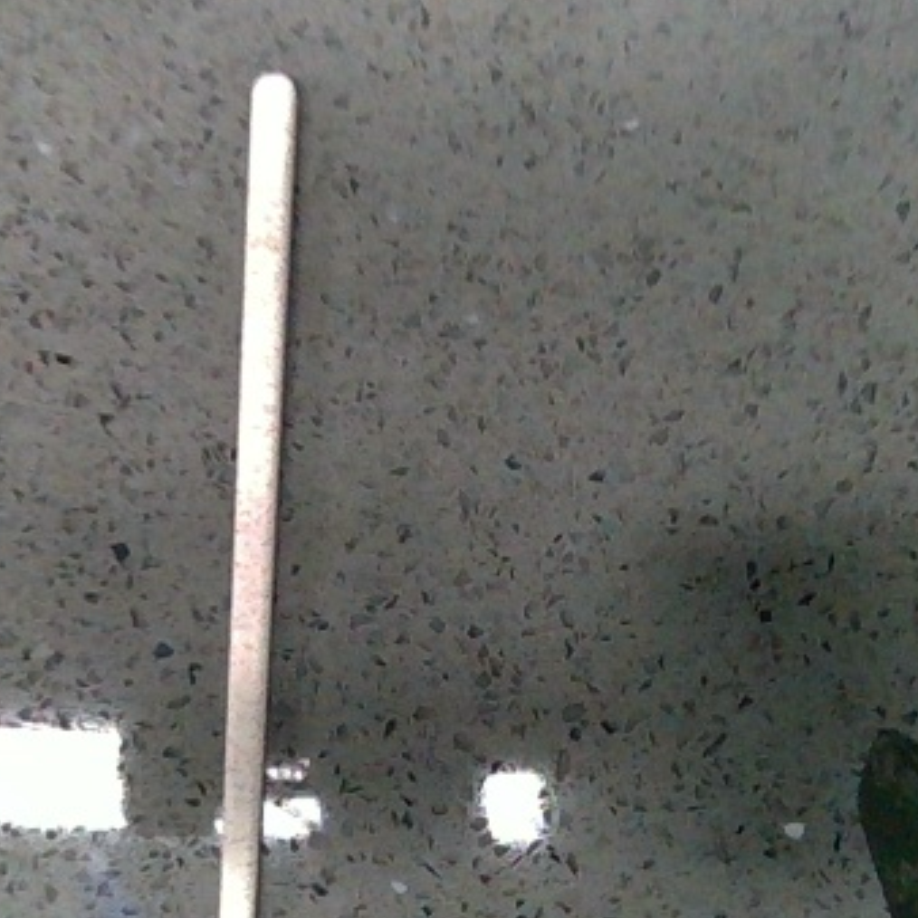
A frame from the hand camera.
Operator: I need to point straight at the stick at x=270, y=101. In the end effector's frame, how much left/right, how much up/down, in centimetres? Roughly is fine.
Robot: 1 left / 4 up
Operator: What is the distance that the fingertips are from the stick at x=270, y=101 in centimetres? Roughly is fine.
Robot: 12
